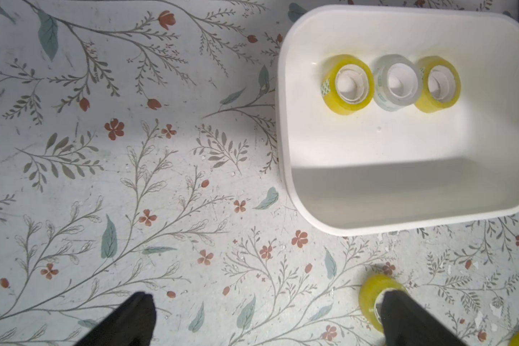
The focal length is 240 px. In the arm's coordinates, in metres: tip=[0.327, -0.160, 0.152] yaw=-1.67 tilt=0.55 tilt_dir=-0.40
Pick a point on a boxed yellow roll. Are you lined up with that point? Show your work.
Boxed yellow roll: pixel (348, 88)
Going straight down, the gripper lands at: (239, 231)
Offset right in the image ≈ 0.112 m
Offset up in the image ≈ 0.134 m
Image right, in the arm's axes = (cos(yaw), sin(yaw)) = (cos(-1.67), sin(-1.67)) = (-0.099, -0.995)
Image up, in the arm's axes = (-sin(yaw), cos(yaw)) = (0.995, -0.099)
Move = offset right × image right + offset up × image up = 0.112 × (-0.099, -0.995) + 0.134 × (0.995, -0.099) = (0.122, -0.125) m
Goal = tip + move = (0.327, -0.160) + (0.122, -0.125) = (0.449, -0.285) m
Distance to move = √(0.122² + (-0.125)²) = 0.175 m
Lined up (within 0.02 m)? 0.175 ≥ 0.02, so no
